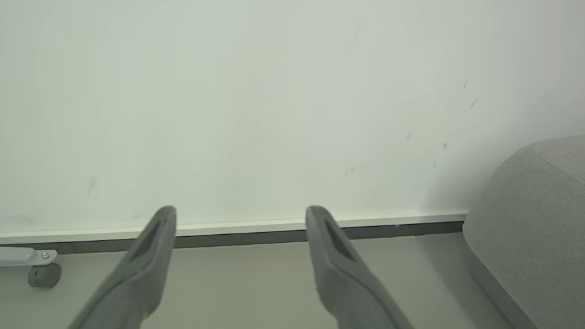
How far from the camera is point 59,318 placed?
564mm

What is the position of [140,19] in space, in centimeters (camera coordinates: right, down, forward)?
(-25.1, -24.1, 53.7)

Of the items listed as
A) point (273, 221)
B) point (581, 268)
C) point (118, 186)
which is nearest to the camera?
point (581, 268)

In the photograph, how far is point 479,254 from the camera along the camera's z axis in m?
0.682

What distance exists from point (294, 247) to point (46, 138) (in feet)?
1.978

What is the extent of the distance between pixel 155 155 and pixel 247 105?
0.705 feet

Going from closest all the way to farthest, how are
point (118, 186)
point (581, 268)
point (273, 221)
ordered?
point (581, 268), point (118, 186), point (273, 221)

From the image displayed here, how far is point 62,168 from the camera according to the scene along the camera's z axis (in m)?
0.619

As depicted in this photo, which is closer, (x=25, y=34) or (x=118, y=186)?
(x=25, y=34)

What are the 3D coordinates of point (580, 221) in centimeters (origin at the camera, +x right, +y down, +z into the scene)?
(41.9, 8.5, 52.1)

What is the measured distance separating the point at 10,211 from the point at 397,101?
0.873 metres

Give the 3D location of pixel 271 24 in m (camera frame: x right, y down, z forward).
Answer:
(-0.037, -0.237, 0.589)

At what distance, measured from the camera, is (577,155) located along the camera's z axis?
23.10 inches

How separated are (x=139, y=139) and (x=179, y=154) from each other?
8.5 cm

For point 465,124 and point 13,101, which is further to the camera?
point 465,124

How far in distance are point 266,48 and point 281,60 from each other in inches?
1.40

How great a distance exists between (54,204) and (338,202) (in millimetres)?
654

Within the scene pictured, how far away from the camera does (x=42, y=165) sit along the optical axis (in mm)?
606

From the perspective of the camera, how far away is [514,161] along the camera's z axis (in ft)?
2.142

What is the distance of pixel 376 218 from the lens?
2.733 ft

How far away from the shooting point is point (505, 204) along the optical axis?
63.8 centimetres

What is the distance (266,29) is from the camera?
59.1cm

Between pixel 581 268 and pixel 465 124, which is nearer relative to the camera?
pixel 581 268
